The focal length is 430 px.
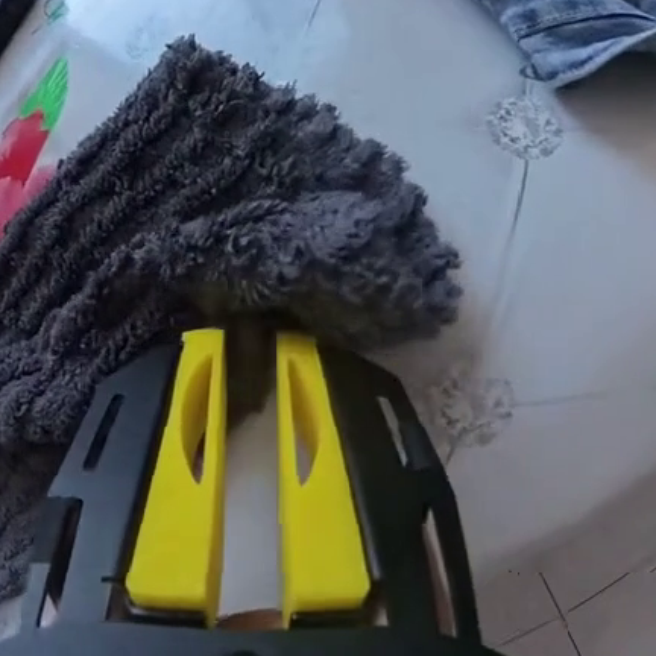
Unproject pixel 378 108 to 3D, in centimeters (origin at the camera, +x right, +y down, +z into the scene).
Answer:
(2.6, -9.7, 18.0)

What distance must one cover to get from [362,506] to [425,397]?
97mm

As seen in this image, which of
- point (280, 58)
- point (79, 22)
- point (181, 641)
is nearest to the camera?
point (181, 641)

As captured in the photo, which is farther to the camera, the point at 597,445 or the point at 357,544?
the point at 597,445

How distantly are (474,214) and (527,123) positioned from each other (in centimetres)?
4.9

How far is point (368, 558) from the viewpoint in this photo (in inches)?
2.59

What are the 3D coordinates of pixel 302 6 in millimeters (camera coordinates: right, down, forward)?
(-5, -171, 195)

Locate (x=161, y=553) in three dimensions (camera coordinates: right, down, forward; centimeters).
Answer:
(-2.6, 3.7, 6.0)

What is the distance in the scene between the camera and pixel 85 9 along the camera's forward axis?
24.5 centimetres

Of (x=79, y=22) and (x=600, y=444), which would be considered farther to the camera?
(x=79, y=22)

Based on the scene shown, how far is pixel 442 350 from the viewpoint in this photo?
0.166 metres

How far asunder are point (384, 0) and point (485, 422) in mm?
202

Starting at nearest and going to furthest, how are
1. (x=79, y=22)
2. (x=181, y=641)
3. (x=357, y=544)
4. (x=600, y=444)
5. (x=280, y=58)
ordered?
(x=181, y=641) → (x=357, y=544) → (x=600, y=444) → (x=280, y=58) → (x=79, y=22)

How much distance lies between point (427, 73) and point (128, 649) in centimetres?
21.8

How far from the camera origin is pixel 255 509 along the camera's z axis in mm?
176

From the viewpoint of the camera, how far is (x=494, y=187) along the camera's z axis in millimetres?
166

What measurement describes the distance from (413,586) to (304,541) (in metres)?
0.020

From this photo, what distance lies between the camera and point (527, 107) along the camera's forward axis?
0.539ft

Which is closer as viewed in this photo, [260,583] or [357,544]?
[357,544]

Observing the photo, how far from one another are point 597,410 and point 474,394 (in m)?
0.050

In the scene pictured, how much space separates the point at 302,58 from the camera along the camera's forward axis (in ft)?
0.630

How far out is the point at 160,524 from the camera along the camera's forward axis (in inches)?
2.53

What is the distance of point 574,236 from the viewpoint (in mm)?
157
